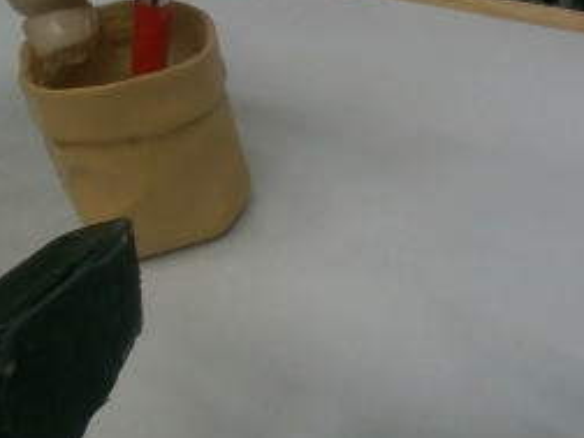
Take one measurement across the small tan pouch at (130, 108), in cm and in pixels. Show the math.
True span ≈ 9.7 cm
Edge pixels: (104, 8), (168, 248)
Apparent span = √((168 - 104)² + (248 - 8)²) = 248 px
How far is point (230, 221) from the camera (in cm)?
20.7
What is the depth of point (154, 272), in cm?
19.6
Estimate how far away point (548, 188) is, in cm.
22.6
